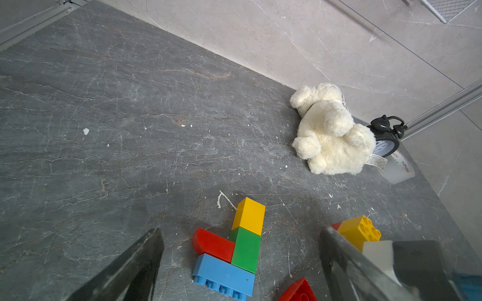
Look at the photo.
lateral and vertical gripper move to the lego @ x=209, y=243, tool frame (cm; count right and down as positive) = [-3.4, 9.1]
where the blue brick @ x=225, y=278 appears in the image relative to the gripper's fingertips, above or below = below
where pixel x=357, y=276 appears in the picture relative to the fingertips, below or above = below
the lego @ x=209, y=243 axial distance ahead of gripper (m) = 0.059
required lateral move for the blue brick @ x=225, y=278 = left
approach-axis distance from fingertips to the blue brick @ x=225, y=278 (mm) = 36
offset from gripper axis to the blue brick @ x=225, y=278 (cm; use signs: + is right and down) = [-1.6, 11.1]
